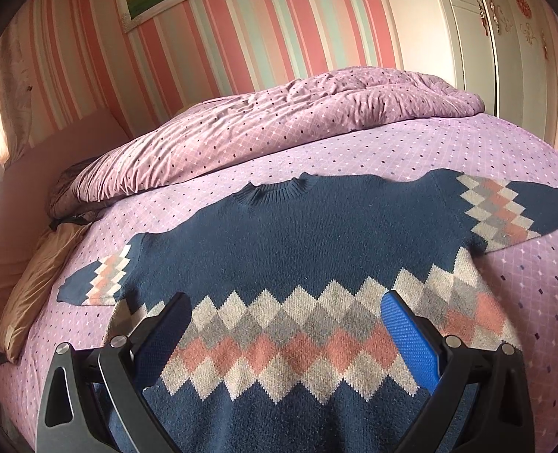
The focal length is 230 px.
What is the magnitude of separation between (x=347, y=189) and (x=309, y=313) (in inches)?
9.53

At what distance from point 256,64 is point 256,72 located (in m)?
0.061

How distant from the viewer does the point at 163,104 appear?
4.535 feet

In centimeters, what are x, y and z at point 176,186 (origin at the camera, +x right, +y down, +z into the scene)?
(-33.6, -12.9, 69.4)

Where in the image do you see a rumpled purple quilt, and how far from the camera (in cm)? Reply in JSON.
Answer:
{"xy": [285, 117], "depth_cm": 64.4}

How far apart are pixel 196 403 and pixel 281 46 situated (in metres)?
1.699

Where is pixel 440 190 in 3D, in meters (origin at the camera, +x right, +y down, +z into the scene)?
(0.277, -0.063, 0.322)

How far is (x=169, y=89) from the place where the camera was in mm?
1315

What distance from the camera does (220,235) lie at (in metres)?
0.400

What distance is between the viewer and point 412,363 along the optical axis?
0.072 m

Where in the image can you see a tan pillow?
(38, 285)

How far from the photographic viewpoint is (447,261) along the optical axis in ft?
0.749

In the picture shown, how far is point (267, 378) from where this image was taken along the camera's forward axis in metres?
0.189

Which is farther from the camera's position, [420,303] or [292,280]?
[292,280]

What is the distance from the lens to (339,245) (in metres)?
0.309

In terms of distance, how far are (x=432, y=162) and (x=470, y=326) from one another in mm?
388

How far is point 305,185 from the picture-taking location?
448 mm

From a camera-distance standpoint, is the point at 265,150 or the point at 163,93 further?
the point at 163,93

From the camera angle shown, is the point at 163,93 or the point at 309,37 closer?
the point at 309,37
